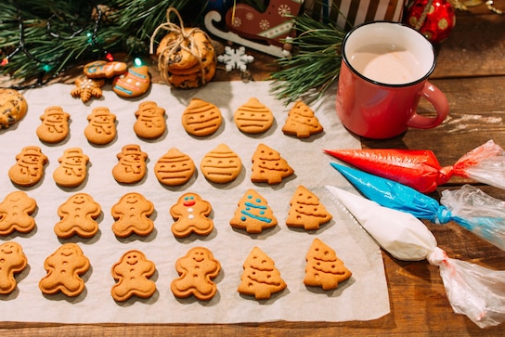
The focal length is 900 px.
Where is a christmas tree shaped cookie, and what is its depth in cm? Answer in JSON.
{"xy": [260, 276], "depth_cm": 81.3}
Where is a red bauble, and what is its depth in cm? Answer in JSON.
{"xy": [433, 19], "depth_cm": 94.7}
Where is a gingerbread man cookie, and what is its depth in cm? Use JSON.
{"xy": [65, 271], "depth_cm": 82.0}
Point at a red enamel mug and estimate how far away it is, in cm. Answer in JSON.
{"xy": [386, 81], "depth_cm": 86.4}
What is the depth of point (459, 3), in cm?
101.4
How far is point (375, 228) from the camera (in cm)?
82.9
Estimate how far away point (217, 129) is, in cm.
92.4
